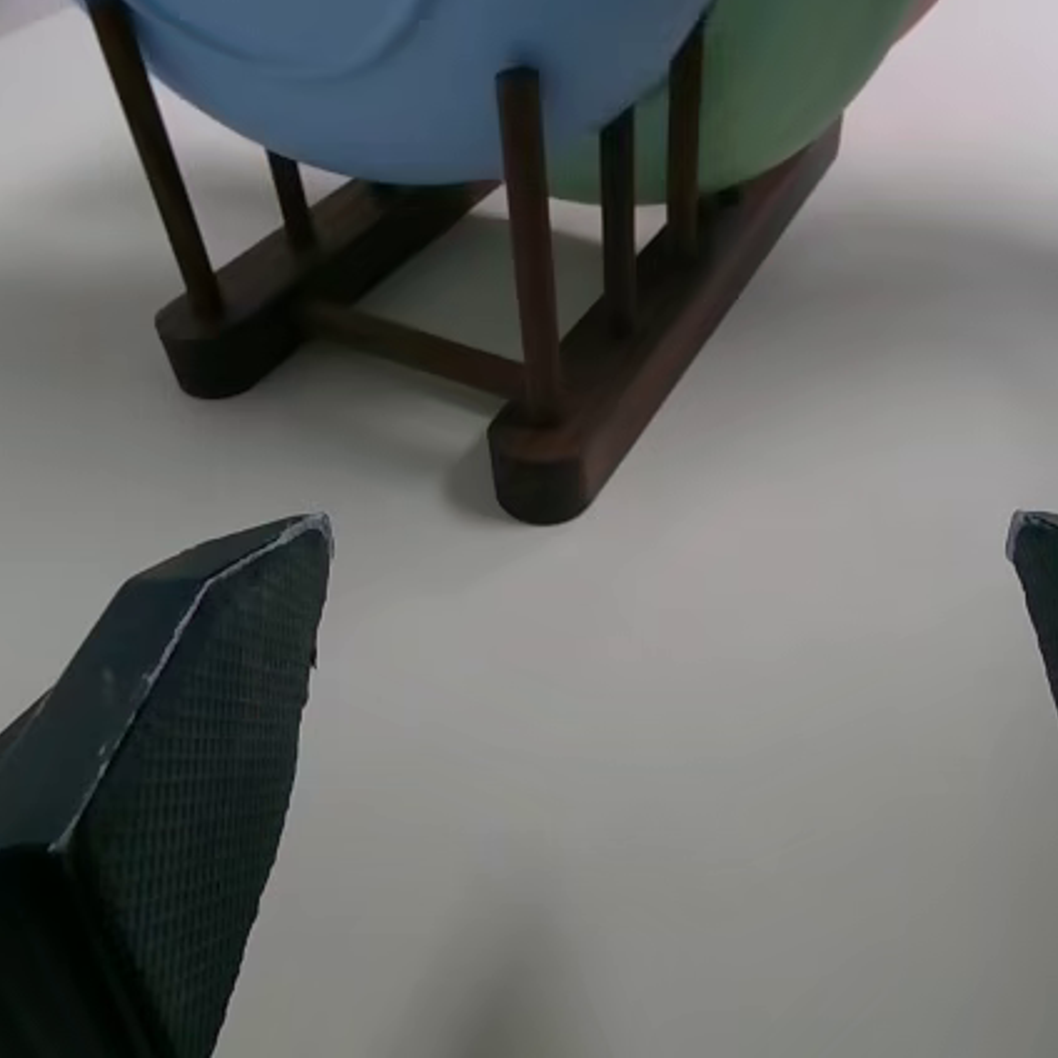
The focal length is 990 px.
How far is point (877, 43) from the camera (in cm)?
23.7
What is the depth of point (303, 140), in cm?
21.8
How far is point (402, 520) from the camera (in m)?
0.219
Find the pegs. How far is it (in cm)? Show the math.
Pixel: (522, 235)
Edges: (517, 66), (544, 424)
Apparent size = sqrt((544 - 517)**2 + (424 - 66)**2) = 359 px
Actual size ~ 7.3 cm
Distance from the camera = focal length * actual size / apparent size = 990 * 7.3 / 359 = 20.1 cm
